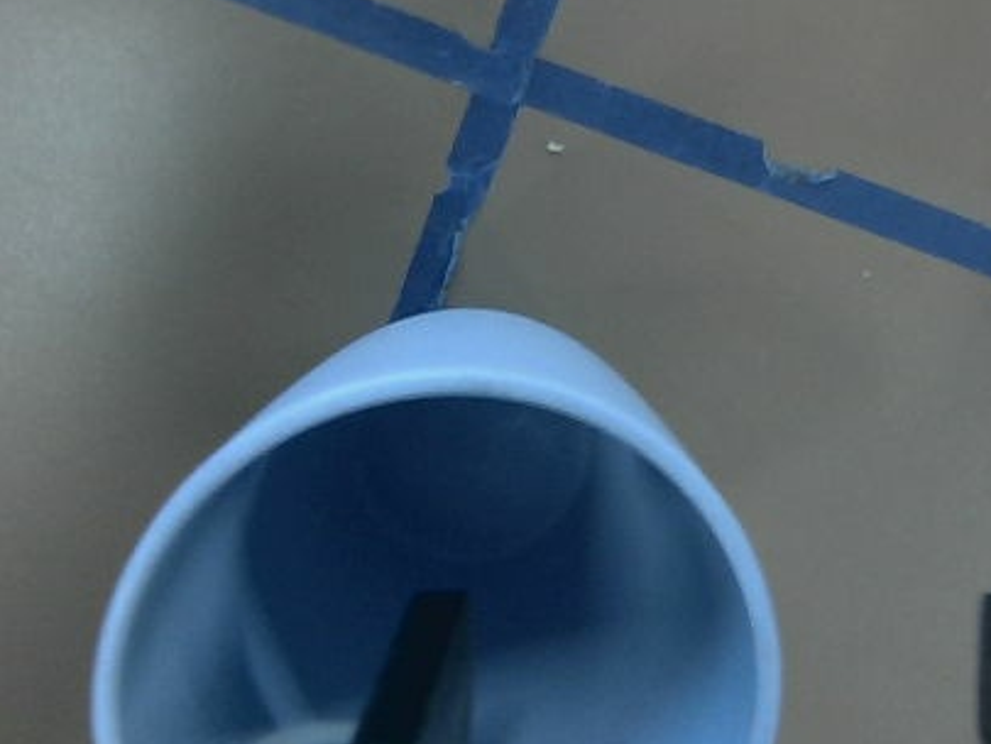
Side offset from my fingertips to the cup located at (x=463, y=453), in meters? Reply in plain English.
Close to 0.046 m to the left.
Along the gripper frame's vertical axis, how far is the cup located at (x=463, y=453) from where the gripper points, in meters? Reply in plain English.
It's 0.007 m up.
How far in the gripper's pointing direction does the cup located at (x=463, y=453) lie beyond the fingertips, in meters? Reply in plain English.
0.070 m.
